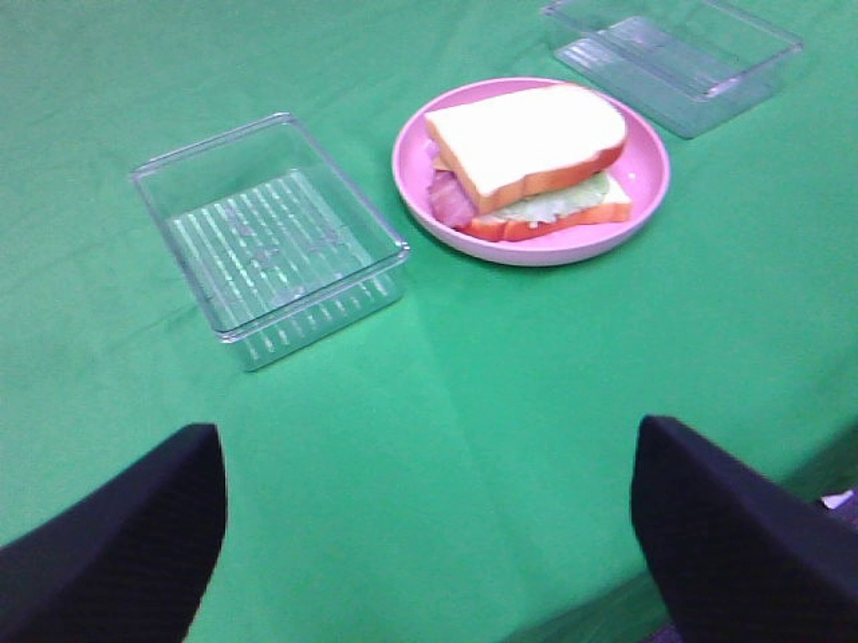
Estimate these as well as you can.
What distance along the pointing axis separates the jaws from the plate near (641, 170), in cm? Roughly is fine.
41cm.
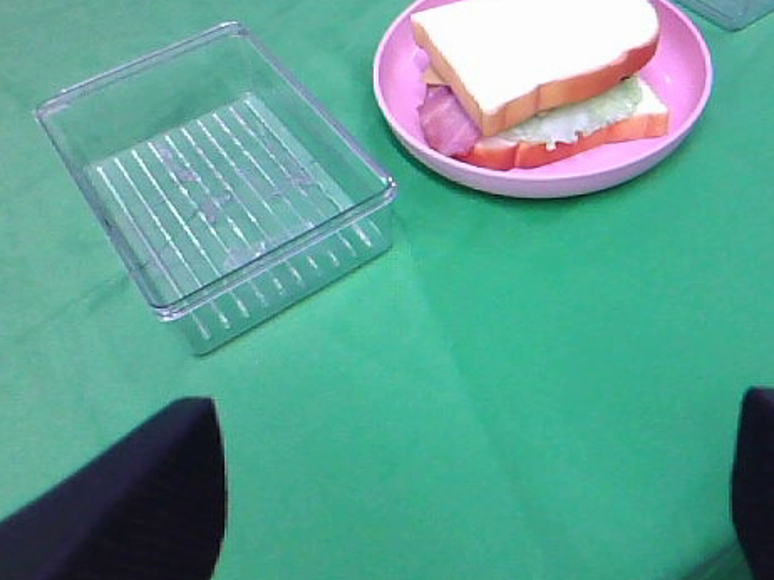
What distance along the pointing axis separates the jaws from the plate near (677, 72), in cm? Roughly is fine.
42cm.
